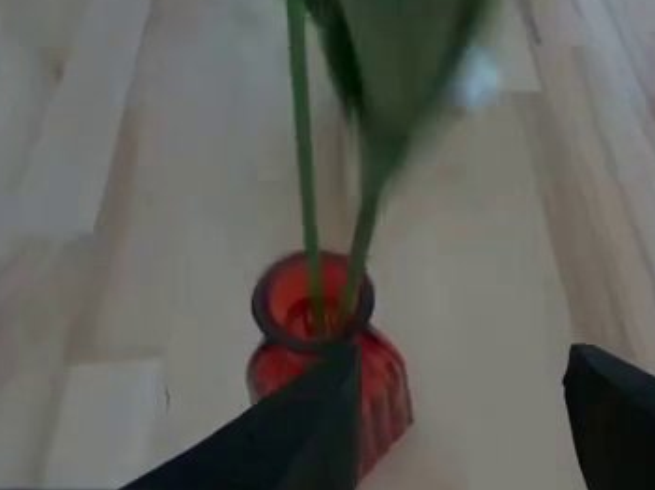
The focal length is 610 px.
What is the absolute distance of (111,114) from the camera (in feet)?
1.32

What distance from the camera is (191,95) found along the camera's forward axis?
40.9 centimetres

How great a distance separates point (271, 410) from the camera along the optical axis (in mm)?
79

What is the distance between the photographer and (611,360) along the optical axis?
91mm

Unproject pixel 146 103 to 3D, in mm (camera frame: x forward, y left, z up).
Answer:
(407, 112, 90)

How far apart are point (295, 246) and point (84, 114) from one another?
17.2cm

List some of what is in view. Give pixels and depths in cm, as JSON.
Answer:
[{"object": "red vase", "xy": [385, 394], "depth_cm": 22.2}]

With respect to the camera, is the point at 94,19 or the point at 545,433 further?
the point at 94,19

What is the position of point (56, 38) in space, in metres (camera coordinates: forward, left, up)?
(0.452, 0.184, 0.142)

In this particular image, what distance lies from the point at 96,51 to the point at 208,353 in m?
0.25

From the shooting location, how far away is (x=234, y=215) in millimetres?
348

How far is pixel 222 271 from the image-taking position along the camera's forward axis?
0.33 metres

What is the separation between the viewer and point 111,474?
26.9cm

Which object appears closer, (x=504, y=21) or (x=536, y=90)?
(x=536, y=90)

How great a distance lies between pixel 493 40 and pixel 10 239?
1.089 ft

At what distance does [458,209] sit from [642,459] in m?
0.28

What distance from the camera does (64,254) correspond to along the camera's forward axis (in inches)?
13.39

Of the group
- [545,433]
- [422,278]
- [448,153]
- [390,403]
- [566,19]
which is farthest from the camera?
[566,19]
